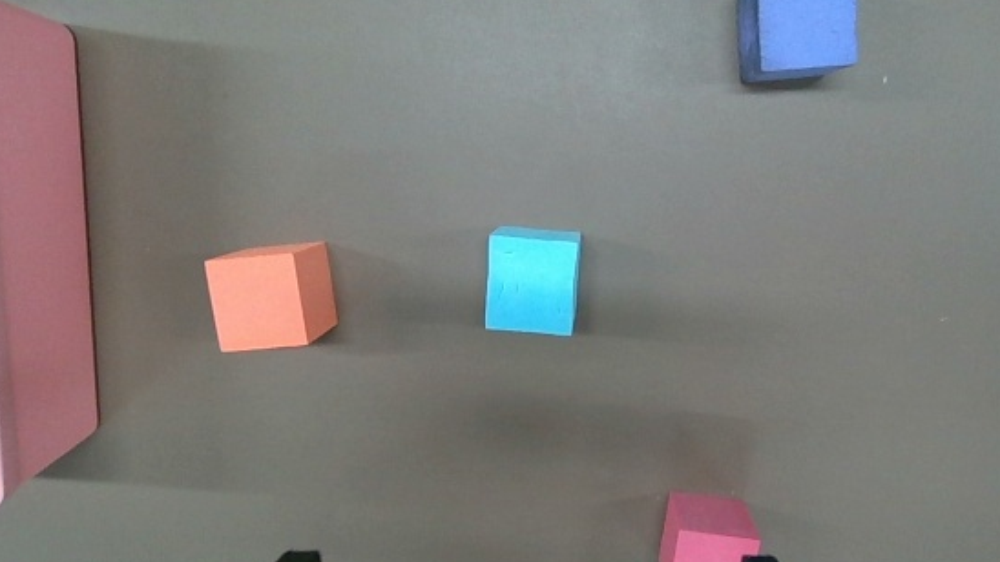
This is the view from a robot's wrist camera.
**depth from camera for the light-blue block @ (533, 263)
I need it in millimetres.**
Approximately 450 millimetres.

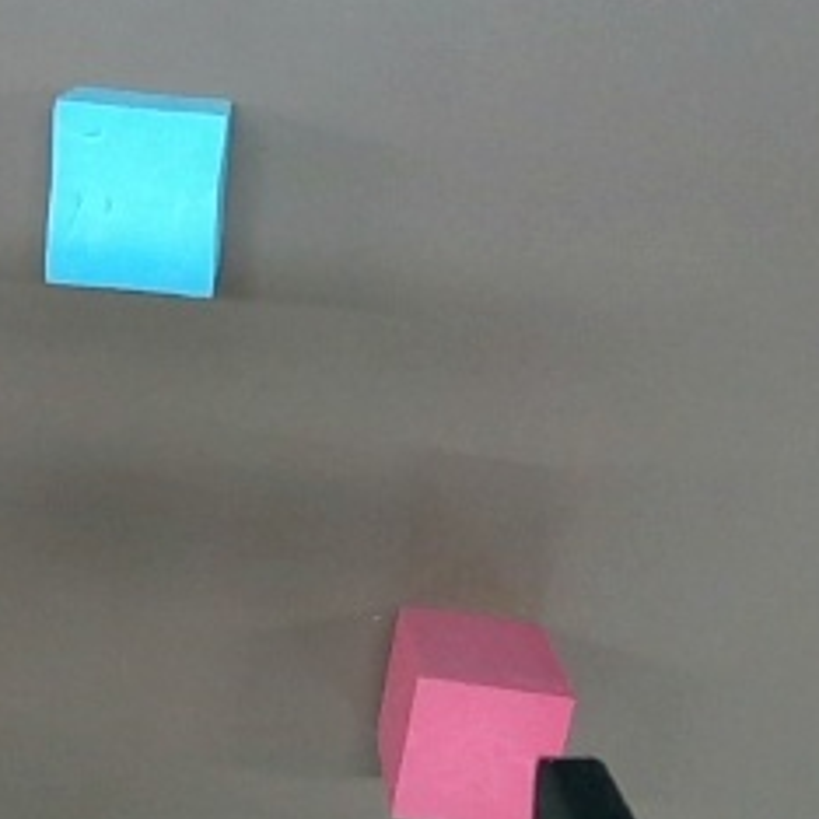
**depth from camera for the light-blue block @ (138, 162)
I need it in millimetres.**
Approximately 447 millimetres.

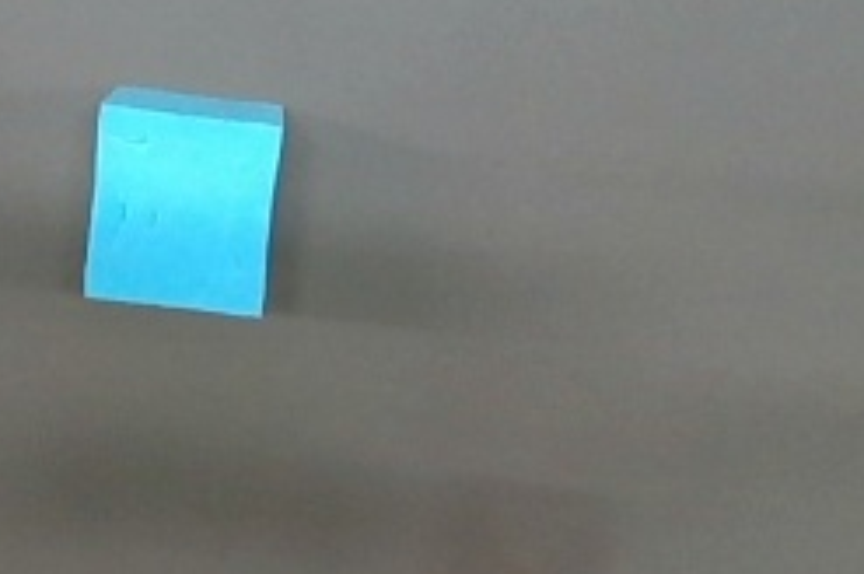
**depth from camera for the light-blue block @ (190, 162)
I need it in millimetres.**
Approximately 421 millimetres.

